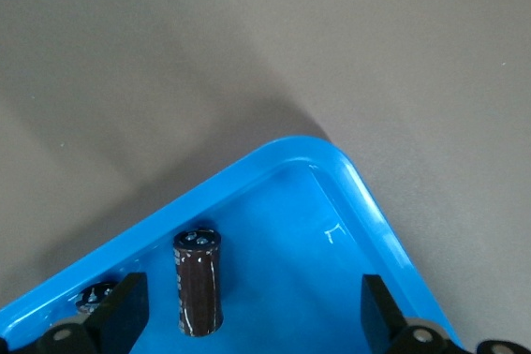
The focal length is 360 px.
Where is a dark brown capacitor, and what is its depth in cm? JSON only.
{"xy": [196, 246], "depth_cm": 21.3}
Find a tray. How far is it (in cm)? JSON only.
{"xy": [296, 215], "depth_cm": 23.6}
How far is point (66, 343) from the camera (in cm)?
10.0
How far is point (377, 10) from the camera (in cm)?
20.7
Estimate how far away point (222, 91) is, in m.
0.218
